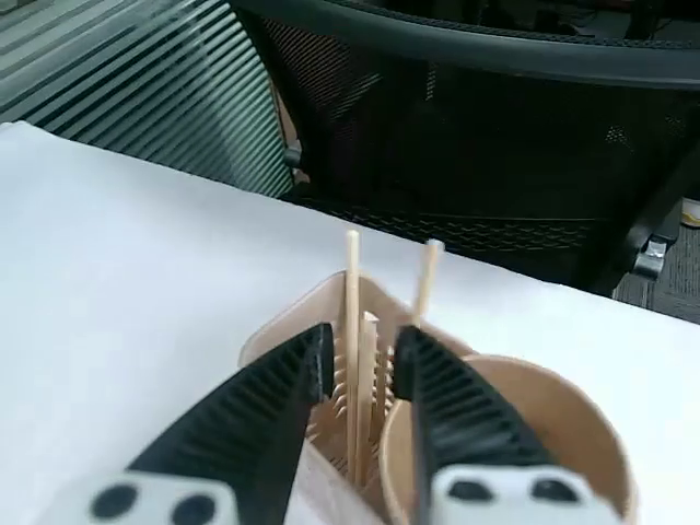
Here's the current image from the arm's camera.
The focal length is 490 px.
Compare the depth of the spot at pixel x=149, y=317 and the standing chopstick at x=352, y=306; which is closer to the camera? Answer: The closer one is the standing chopstick at x=352, y=306.
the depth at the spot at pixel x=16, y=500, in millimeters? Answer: It's 318 millimeters away.
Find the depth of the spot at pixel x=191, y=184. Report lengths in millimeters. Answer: Approximately 503 millimeters.
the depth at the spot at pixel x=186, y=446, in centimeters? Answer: The spot at pixel x=186, y=446 sits about 8.6 centimeters away.
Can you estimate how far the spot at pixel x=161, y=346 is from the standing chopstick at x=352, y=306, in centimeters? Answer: 22.2 centimeters
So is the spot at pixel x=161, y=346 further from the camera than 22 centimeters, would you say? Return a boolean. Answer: True
